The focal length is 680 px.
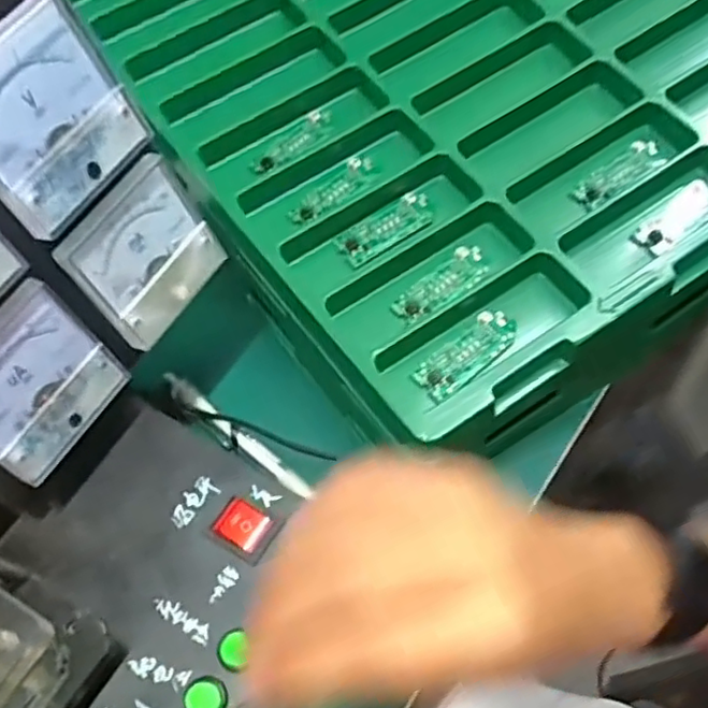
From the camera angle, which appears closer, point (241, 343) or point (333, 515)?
point (333, 515)

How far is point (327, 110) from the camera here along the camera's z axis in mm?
437

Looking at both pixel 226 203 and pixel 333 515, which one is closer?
pixel 333 515

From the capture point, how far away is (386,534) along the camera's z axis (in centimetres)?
19.2

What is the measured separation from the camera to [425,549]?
187 millimetres

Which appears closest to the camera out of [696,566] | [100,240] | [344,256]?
[696,566]

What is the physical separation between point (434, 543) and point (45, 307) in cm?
19.0

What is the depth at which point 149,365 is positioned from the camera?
39.8 centimetres

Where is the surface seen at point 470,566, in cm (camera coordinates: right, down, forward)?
(3.3, 6.1, 18.3)

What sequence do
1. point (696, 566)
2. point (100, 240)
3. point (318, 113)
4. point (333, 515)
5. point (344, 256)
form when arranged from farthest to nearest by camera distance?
point (318, 113), point (344, 256), point (100, 240), point (696, 566), point (333, 515)

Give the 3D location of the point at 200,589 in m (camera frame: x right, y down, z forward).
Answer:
(-0.068, 0.105, 0.284)

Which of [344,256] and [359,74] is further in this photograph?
[359,74]

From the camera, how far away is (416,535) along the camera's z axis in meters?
0.191

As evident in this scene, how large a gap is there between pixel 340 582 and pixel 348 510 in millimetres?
27

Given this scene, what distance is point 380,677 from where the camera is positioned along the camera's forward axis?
0.175 metres

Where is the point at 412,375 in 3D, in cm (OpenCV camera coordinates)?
(2.9, 1.4, 33.7)

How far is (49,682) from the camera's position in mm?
253

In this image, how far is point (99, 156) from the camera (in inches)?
11.36

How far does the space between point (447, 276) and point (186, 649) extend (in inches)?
8.94

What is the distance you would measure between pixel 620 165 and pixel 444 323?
148 mm

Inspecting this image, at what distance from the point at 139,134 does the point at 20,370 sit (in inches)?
4.19

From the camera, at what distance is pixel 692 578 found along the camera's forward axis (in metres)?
0.244

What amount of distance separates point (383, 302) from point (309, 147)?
4.56 inches
